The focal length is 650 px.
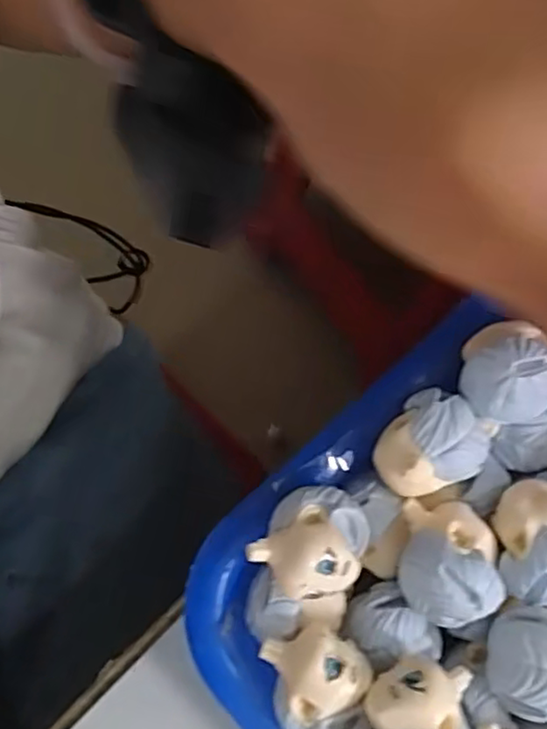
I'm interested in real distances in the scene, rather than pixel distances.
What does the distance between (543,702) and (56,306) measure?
0.25 m

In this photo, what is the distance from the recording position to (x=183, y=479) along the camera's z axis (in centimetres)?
31.9

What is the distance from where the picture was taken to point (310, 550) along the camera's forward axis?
5.68 inches

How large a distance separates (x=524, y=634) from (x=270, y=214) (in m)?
0.72

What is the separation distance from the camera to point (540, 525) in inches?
5.97

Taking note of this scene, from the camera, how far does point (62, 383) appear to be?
0.30 metres

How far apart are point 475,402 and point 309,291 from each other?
0.70 meters

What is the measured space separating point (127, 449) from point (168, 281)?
609 mm

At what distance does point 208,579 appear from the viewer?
6.50 inches

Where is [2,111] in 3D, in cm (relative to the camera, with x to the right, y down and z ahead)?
(-32.9, -30.7, 78.6)

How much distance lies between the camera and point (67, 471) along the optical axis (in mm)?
311

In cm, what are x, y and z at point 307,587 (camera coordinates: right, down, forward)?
(0.8, 5.0, 14.5)

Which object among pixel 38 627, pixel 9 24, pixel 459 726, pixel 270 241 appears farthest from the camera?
pixel 270 241

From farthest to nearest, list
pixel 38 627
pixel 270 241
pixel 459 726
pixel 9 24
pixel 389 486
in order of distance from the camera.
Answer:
pixel 270 241 > pixel 38 627 > pixel 9 24 > pixel 389 486 > pixel 459 726

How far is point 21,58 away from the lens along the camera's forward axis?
2.409 ft

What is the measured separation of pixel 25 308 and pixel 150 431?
0.276 feet

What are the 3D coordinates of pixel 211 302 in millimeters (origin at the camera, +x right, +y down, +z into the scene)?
(-87, -87, 906)

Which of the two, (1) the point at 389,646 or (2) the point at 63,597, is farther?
(2) the point at 63,597

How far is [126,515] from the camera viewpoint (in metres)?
0.31

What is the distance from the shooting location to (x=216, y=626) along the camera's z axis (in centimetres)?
16.3

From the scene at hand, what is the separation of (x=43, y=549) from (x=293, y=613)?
0.18m

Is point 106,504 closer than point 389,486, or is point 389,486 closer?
point 389,486

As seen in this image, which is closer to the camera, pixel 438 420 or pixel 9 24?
pixel 438 420
